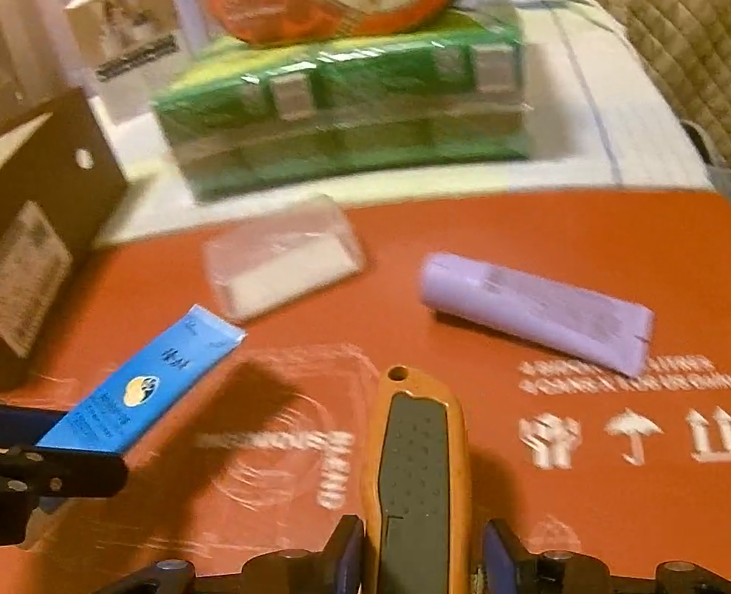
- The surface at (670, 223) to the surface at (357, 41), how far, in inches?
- About 9.2 in.
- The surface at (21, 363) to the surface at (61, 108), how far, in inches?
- About 8.4 in.
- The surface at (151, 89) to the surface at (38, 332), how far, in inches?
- About 15.5 in.
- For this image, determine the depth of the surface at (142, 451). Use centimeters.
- About 26.4 cm.
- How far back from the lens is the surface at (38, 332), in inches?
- About 14.6 in.
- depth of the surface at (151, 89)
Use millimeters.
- About 638 mm.
